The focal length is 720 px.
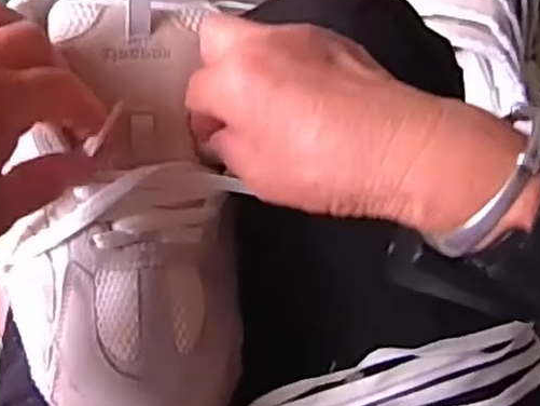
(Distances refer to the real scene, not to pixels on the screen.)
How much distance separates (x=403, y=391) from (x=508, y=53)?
0.397 meters

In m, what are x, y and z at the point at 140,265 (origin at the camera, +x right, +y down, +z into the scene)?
(-0.061, 0.029, 0.344)

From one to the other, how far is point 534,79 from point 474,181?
20.27 inches

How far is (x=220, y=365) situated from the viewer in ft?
1.228

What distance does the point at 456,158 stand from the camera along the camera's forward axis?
25.8cm

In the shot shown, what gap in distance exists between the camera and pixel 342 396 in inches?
14.75

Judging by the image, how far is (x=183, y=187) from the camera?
0.349 metres

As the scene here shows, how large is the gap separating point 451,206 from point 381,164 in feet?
0.097

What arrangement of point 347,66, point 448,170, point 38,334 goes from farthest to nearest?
point 38,334
point 347,66
point 448,170

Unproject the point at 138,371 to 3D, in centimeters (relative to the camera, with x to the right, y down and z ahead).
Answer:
(-6.1, 7.8, 33.4)

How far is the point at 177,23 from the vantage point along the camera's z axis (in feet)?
1.131

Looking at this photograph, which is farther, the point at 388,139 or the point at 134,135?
the point at 134,135

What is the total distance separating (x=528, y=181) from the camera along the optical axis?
255 millimetres

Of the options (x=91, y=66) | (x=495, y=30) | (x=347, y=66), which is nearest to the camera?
(x=347, y=66)

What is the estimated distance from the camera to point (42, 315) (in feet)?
1.198

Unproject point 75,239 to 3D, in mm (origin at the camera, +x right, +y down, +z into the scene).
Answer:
(-93, 17, 349)

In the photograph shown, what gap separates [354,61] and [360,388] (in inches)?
6.84

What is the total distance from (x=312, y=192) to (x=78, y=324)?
144 mm

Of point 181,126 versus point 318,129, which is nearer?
point 318,129

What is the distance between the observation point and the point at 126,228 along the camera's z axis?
34.3 centimetres

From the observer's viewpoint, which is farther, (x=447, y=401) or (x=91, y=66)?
(x=447, y=401)

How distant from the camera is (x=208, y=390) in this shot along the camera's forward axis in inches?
14.46

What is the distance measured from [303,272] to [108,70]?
0.499ft
